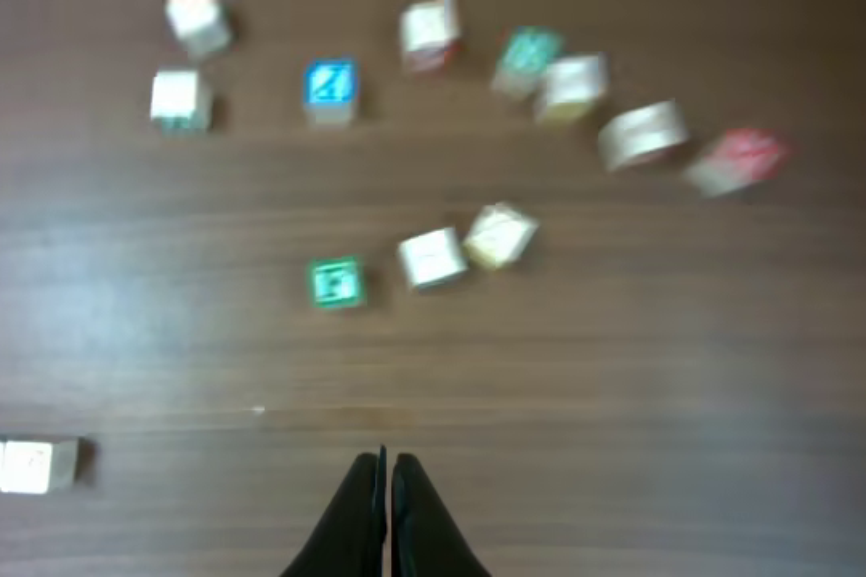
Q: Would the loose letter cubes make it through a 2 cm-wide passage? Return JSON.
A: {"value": false}
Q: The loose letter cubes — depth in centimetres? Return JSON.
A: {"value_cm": 33.6}
